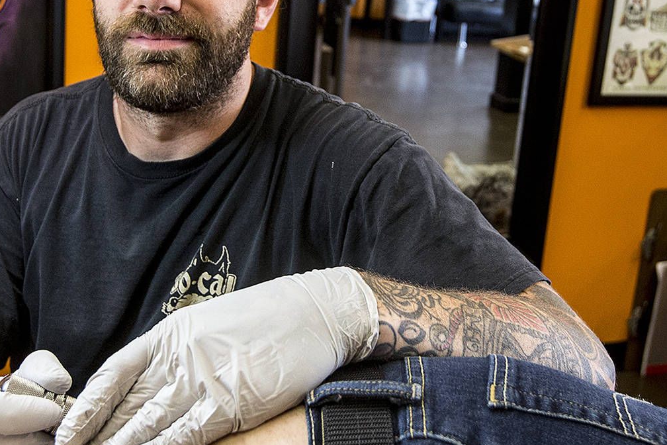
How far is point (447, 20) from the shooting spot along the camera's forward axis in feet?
25.1

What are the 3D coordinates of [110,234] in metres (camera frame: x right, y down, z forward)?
(-0.34, 0.02, 1.30)

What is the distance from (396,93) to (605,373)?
4.10m

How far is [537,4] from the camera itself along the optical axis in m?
2.64

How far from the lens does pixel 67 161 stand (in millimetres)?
1353

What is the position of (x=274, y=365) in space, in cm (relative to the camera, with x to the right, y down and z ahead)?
(-6, 14, 83)

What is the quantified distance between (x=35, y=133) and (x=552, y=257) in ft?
6.61

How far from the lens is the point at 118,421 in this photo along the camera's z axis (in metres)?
0.88

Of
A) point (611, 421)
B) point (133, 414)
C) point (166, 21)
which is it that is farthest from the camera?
point (166, 21)

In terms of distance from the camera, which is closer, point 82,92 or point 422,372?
point 422,372

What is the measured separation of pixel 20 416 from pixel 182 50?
0.59 m

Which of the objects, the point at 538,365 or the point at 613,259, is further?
the point at 613,259

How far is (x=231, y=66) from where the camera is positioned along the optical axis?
1.31 meters

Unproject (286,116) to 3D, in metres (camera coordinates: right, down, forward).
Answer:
(-0.08, -0.17, 1.37)

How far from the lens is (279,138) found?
1.34 metres

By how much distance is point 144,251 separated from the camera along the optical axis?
127 centimetres

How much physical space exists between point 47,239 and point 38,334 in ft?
0.49

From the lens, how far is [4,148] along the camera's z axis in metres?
1.41

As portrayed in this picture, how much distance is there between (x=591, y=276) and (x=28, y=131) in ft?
7.21

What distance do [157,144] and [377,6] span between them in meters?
7.21

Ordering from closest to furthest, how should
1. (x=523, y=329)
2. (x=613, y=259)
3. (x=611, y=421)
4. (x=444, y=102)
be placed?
(x=611, y=421)
(x=523, y=329)
(x=613, y=259)
(x=444, y=102)

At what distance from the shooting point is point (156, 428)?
843mm

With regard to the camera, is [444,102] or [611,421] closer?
[611,421]
